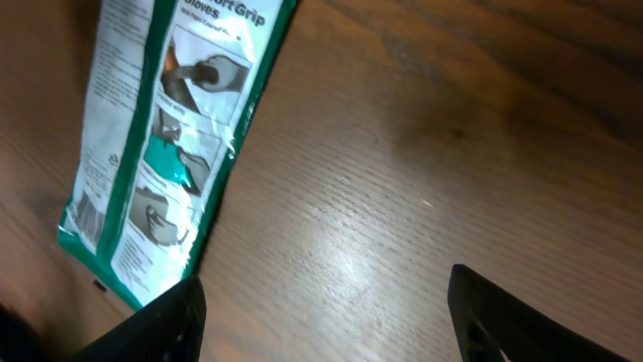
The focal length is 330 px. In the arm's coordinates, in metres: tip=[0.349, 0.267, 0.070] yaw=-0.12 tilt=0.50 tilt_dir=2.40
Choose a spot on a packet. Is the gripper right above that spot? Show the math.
Packet: pixel (186, 50)
Going straight down, the gripper lands at: (383, 227)
Offset right in the picture ≈ -0.108 m
Offset up in the picture ≈ 0.093 m
Picture right, in the arm's axes = (cos(yaw), sin(yaw)) = (cos(-0.12), sin(-0.12)) = (0.993, -0.120)
Picture up, in the arm's axes = (-sin(yaw), cos(yaw)) = (0.120, 0.993)
Move = offset right × picture right + offset up × picture up = -0.108 × (0.993, -0.120) + 0.093 × (0.120, 0.993) = (-0.096, 0.105) m
Goal = tip + move = (0.349, 0.267) + (-0.096, 0.105) = (0.253, 0.372) m
Length of the move = √((-0.096)² + 0.105²) = 0.142 m
Lined up (within 0.02 m)? 0.142 ≥ 0.02, so no
